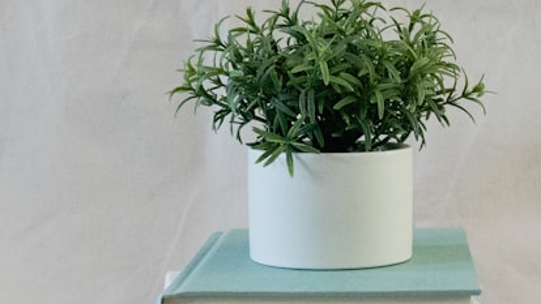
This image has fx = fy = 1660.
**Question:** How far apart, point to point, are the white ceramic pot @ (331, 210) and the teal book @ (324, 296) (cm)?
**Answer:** 5.4

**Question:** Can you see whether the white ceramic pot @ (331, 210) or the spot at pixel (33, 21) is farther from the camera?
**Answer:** spot at pixel (33, 21)

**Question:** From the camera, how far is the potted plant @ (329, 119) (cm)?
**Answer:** 78.7

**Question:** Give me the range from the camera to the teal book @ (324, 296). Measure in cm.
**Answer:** 74.2

